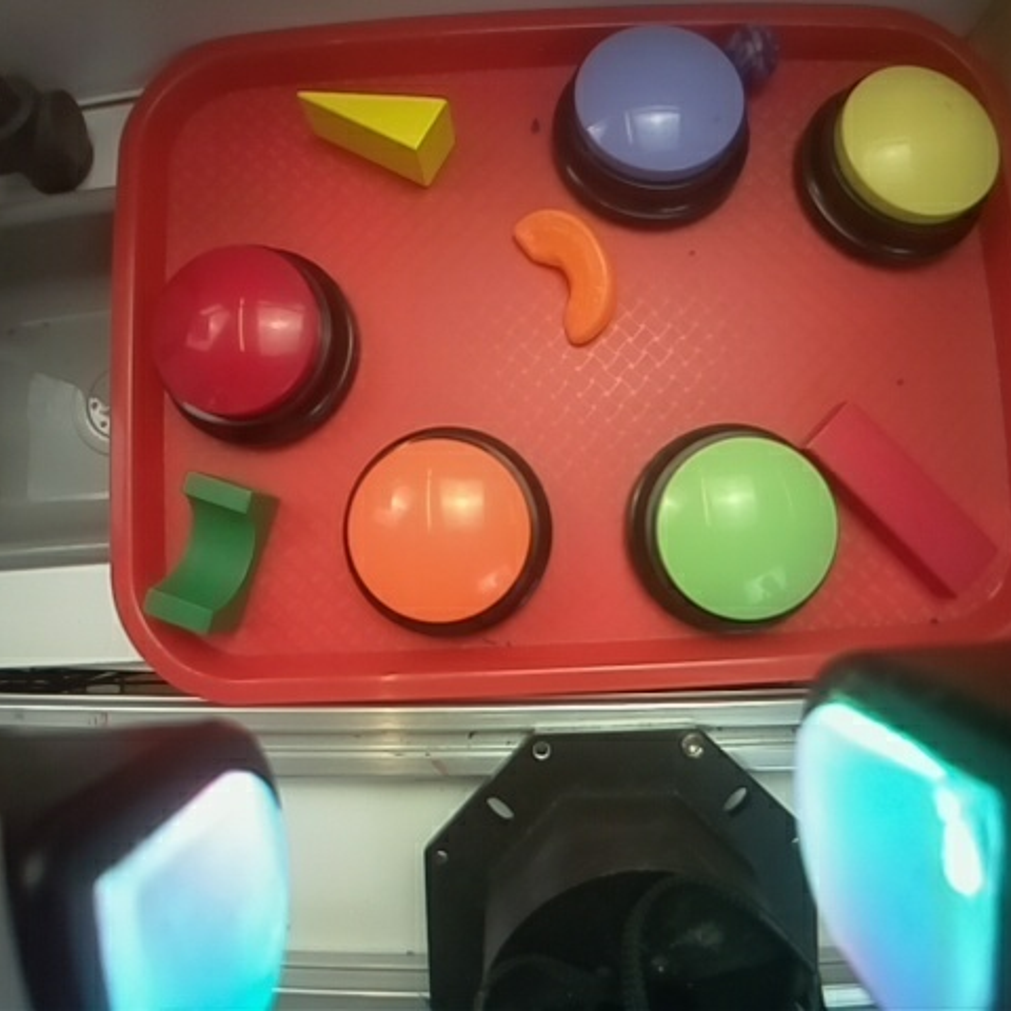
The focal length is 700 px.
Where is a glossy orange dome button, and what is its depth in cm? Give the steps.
Location: (445, 527)
Edge pixels: (344, 531), (548, 531)
Size in pixels = 548 - 344 = 204 px
Real size ~ 8.0 cm
Distance from the camera = focal length * real size / size in pixels = 700 * 8.0 / 204 = 27.5 cm
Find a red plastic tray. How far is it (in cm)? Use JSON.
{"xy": [1003, 316], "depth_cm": 30.4}
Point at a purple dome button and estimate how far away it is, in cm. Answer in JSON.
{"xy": [653, 110], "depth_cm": 27.9}
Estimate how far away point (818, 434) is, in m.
0.288
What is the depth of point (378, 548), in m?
0.268
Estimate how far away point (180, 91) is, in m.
0.304
